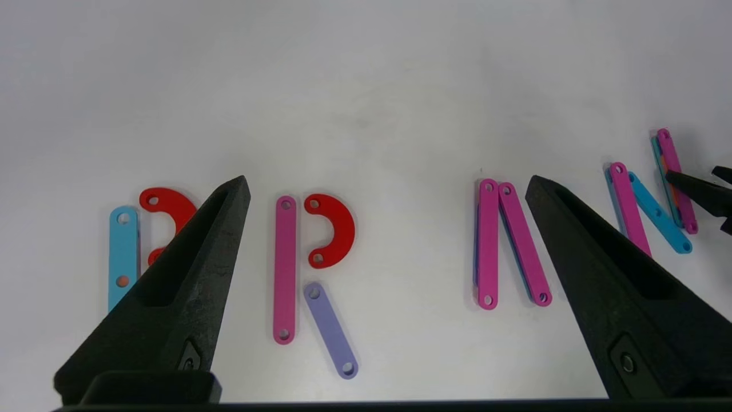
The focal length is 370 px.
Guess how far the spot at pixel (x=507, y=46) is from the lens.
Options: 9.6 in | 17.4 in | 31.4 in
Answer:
17.4 in
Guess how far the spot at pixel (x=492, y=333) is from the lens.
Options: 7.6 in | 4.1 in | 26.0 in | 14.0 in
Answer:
14.0 in
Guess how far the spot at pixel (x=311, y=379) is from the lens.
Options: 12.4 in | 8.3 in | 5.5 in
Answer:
12.4 in
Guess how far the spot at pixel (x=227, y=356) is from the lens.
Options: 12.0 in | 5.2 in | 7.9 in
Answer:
12.0 in
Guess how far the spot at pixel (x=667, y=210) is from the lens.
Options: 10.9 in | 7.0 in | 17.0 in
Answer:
17.0 in
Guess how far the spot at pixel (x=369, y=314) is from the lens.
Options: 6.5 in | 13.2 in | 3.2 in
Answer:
13.2 in
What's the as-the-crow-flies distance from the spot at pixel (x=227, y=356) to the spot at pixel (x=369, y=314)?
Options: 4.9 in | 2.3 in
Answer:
4.9 in
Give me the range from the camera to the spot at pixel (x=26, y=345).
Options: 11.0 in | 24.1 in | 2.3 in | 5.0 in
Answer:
11.0 in
